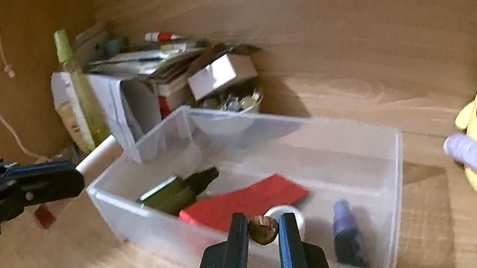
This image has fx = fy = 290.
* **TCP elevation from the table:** 11.3 cm
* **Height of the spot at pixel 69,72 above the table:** 15.6 cm
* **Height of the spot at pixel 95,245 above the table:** 0.0 cm
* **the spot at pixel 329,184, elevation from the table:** 0.0 cm
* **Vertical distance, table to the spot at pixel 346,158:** 3.5 cm
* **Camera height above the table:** 21.7 cm
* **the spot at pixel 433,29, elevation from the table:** 15.4 cm
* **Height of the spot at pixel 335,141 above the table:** 5.5 cm
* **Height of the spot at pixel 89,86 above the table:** 12.3 cm
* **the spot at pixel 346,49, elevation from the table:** 11.5 cm
